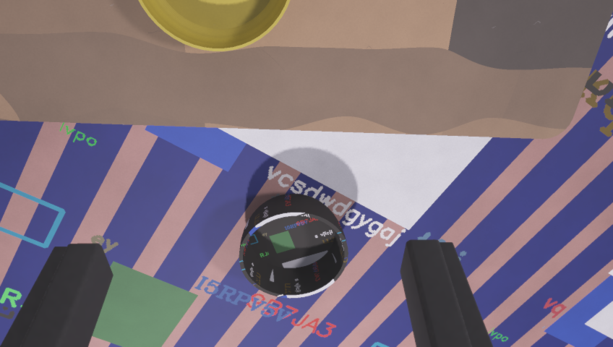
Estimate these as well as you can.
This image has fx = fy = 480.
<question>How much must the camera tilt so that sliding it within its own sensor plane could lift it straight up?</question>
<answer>60°</answer>
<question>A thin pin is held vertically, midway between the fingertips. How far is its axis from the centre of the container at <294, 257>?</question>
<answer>4.1 inches</answer>
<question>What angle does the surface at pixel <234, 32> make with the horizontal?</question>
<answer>52°</answer>
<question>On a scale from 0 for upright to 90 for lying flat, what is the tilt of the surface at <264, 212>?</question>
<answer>4°</answer>
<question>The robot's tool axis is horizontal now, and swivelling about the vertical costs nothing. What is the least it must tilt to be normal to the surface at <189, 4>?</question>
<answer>90°</answer>
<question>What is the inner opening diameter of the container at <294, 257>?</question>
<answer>2.3 inches</answer>
